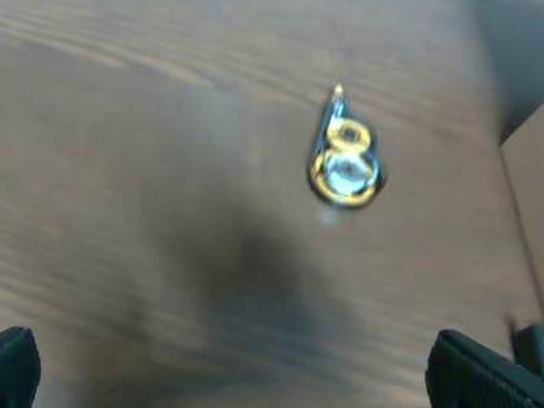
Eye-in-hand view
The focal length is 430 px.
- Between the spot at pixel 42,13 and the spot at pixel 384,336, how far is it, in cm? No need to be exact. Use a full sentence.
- The distance separating the spot at pixel 384,336 and the spot at pixel 42,13 is roughly 32cm.
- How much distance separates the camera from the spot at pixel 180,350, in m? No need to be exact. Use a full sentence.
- The camera is separated from the spot at pixel 180,350 by 0.20m.
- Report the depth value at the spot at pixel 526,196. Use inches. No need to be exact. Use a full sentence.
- The spot at pixel 526,196 appears at a camera distance of 11in.
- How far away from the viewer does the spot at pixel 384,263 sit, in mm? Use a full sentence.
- The camera sees the spot at pixel 384,263 at a depth of 249mm.
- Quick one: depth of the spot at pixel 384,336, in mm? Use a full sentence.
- The camera is separated from the spot at pixel 384,336 by 226mm.
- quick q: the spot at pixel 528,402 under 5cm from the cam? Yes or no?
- No
